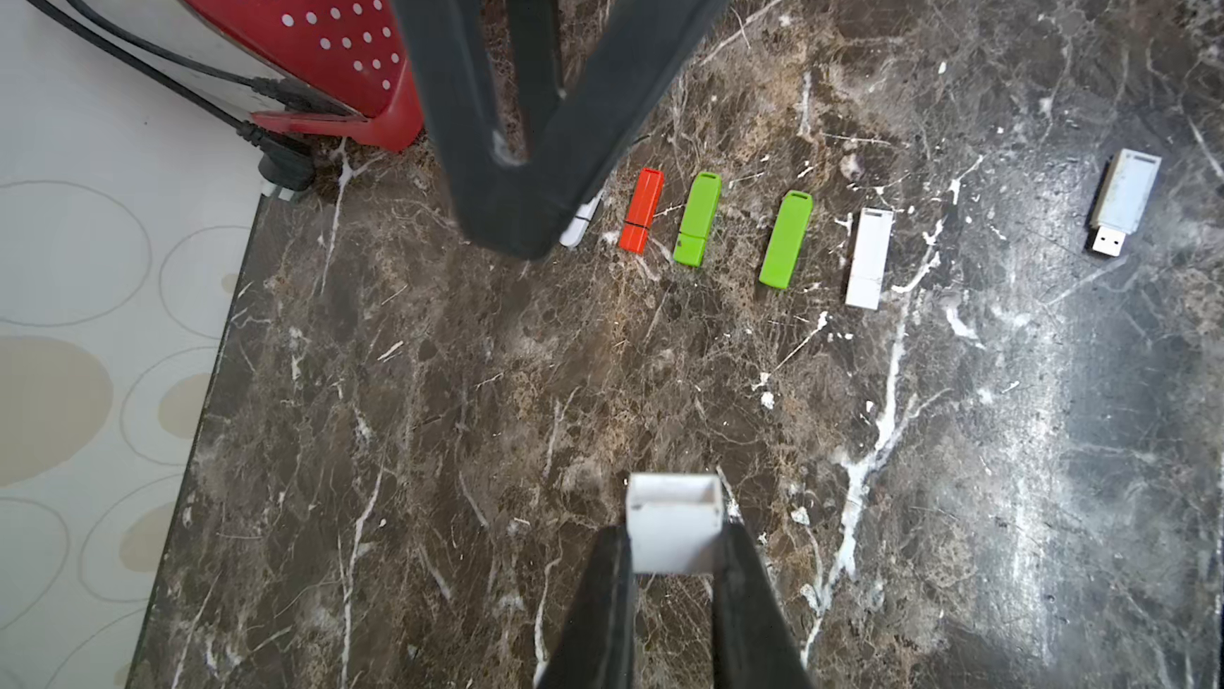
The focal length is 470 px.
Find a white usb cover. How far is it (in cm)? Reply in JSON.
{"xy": [671, 523], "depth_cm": 8.9}
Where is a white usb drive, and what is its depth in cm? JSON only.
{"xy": [1120, 203], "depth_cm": 25.0}
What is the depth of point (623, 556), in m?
0.085
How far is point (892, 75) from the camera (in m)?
0.300
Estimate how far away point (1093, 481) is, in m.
0.241
